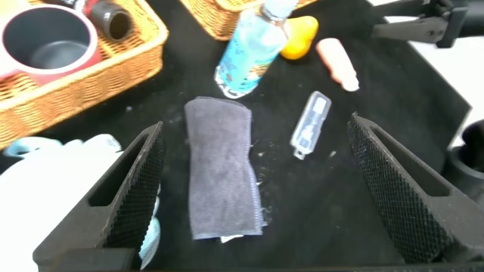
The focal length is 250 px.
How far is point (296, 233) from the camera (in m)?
0.328
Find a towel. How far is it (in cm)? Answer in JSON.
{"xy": [219, 174], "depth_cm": 30.1}
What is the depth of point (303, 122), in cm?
41.0
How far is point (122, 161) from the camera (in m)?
0.090
